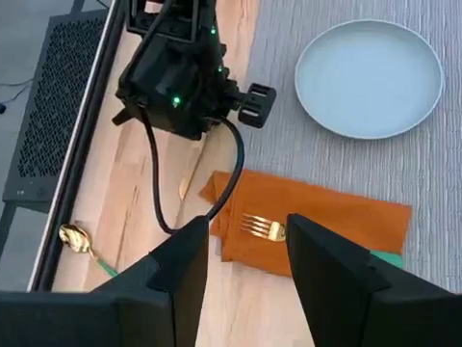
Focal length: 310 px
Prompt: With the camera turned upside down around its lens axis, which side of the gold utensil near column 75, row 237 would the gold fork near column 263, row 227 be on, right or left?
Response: left

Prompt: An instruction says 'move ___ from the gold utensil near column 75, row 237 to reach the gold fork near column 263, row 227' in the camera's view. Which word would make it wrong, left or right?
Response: left

